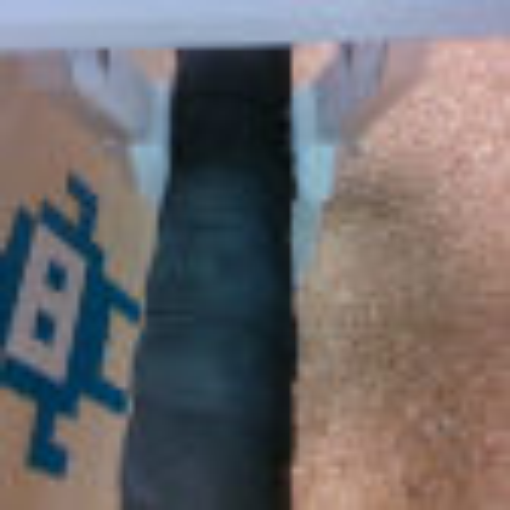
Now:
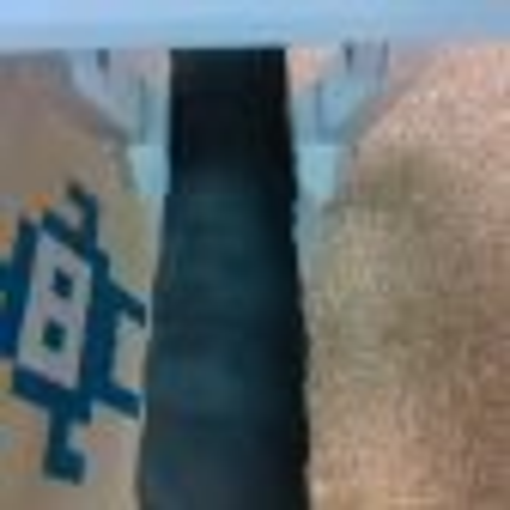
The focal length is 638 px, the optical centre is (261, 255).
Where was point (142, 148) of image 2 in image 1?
moved
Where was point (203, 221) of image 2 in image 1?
moved
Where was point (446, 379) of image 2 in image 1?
out of view
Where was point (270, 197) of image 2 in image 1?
moved
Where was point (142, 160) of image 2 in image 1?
moved
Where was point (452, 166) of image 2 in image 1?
out of view
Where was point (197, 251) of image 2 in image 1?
moved
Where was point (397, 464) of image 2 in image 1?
out of view
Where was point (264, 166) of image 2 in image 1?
moved
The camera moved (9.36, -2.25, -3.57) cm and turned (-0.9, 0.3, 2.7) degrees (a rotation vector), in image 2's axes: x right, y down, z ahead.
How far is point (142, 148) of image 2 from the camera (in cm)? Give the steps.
Same point in image 1: it moved, so can't triangulate
Depth by eye ≈ 13.9 cm
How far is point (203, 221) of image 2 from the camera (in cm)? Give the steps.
Same point in image 1: it moved, so can't triangulate
Depth by eye ≈ 14.1 cm
